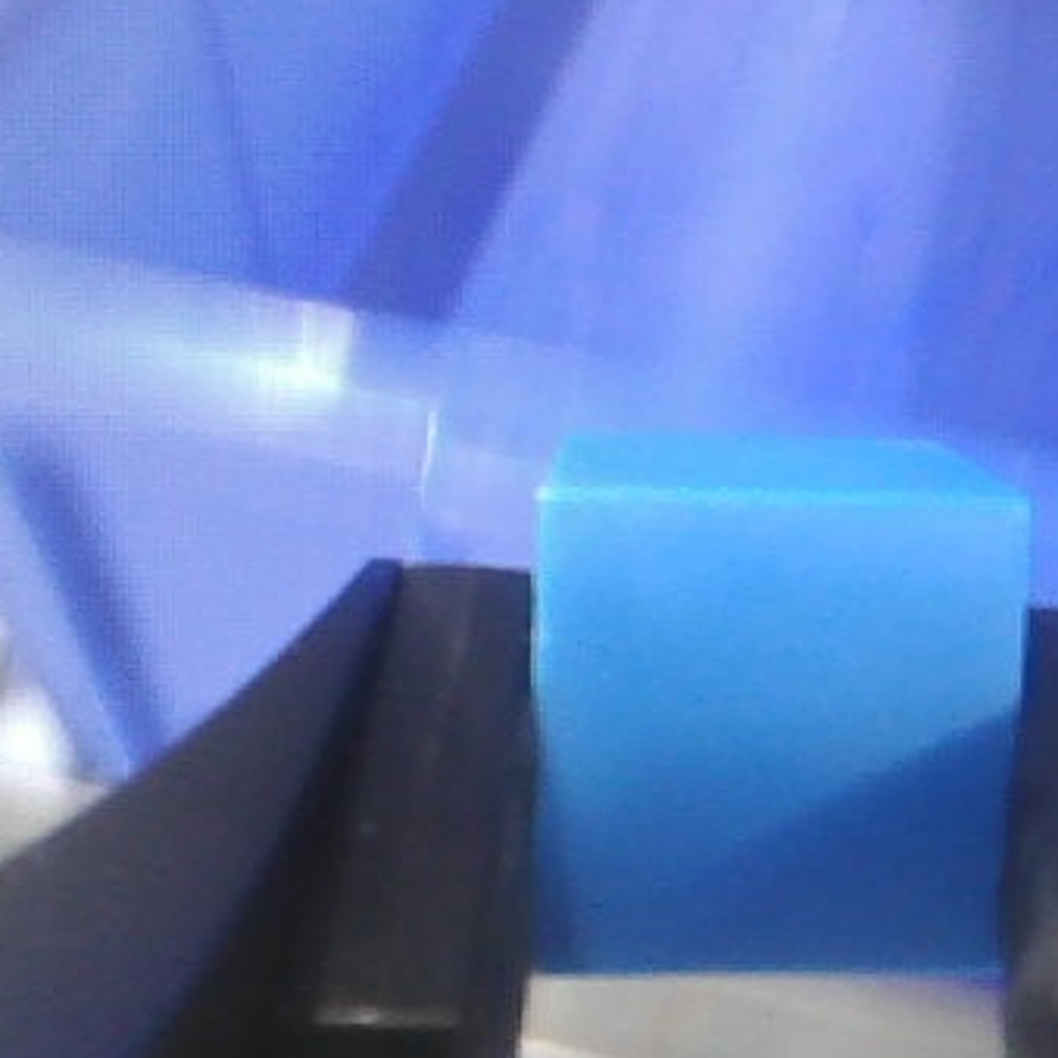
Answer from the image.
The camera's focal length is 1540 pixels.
1. How broad is the blue block? A rough figure will do.
Approx. 3 cm
